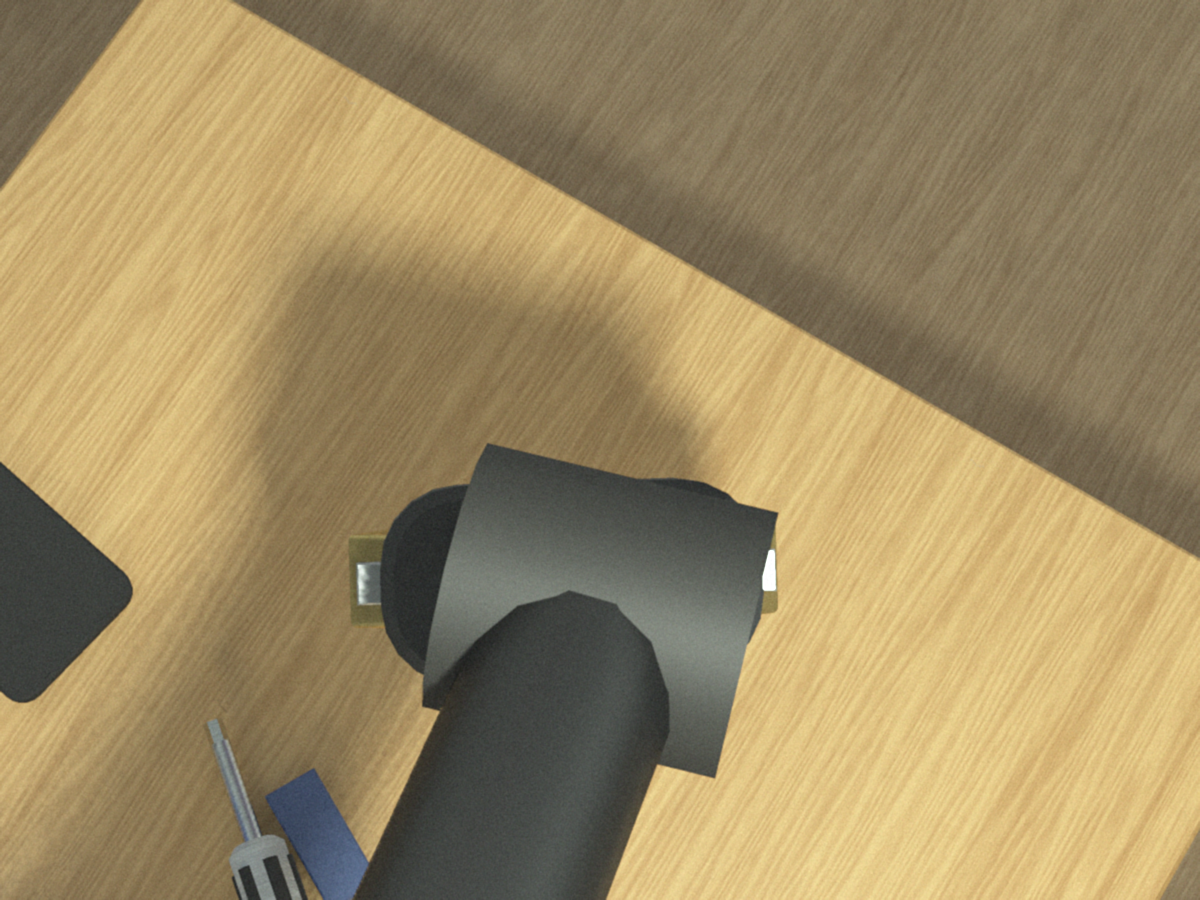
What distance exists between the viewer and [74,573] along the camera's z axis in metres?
1.251

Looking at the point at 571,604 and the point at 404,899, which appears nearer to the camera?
the point at 404,899

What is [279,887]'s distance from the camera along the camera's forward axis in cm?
119.3

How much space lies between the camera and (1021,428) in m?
2.290

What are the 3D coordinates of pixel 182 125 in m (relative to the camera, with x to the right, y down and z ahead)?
(-0.188, -0.146, 1.326)

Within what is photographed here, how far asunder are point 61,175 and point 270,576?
0.692 ft

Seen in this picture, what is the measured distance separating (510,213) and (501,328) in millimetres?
55

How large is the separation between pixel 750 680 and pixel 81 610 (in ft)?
0.933

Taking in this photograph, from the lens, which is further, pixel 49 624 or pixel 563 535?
pixel 49 624

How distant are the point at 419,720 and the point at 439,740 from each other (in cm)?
61.5

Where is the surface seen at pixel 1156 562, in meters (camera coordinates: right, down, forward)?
(0.239, 0.048, 1.267)

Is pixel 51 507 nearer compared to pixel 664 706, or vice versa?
pixel 664 706

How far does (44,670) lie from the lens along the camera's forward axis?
1237 mm

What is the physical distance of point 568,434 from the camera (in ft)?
4.206

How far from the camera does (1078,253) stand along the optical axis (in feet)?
7.666

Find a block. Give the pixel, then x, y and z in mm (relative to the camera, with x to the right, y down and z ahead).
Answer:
(319, 836), at (-115, 159, 1213)

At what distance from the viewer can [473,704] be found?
631mm

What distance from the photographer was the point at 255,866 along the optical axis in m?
1.196
